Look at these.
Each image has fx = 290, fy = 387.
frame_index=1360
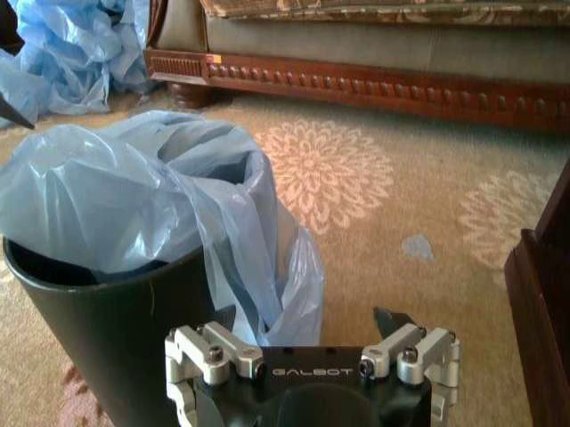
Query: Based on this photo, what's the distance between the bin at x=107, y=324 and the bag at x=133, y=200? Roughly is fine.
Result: 72mm
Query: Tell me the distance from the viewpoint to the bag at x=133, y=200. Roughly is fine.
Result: 228mm
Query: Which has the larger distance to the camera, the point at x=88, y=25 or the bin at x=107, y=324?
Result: the point at x=88, y=25
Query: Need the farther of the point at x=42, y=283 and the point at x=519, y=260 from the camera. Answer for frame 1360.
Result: the point at x=519, y=260
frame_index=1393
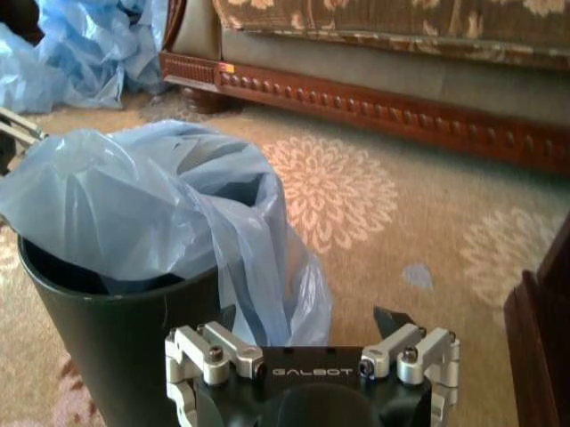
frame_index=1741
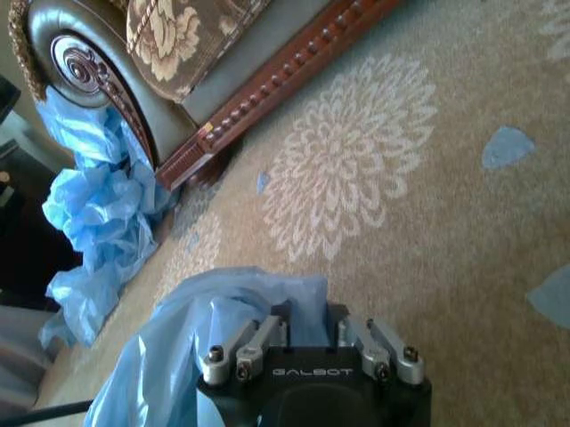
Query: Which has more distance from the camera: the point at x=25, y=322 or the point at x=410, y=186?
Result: the point at x=25, y=322
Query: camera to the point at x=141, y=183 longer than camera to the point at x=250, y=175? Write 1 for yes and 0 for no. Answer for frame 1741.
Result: 1
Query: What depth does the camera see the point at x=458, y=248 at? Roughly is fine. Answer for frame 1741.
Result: 402mm
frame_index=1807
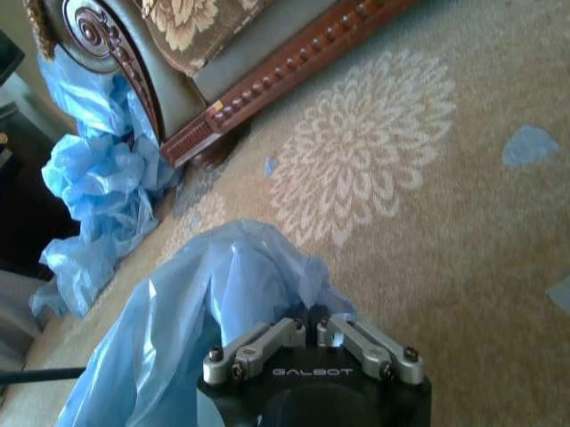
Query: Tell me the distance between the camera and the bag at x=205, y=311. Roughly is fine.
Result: 209mm
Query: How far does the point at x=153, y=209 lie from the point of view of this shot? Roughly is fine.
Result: 1210mm
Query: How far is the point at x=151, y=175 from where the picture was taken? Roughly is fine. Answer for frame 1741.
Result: 1189mm
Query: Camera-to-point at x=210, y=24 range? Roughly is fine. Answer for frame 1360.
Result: 905mm
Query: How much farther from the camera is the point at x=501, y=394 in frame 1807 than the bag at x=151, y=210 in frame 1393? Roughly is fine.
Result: 82mm
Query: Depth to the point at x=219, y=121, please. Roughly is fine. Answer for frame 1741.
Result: 872mm
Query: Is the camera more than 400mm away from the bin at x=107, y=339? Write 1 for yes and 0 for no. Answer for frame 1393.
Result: 0
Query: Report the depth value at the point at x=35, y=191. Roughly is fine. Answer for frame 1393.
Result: 228mm
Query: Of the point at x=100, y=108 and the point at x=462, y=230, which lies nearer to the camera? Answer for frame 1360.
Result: the point at x=462, y=230
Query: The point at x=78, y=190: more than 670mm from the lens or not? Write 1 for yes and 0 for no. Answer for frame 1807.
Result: 1
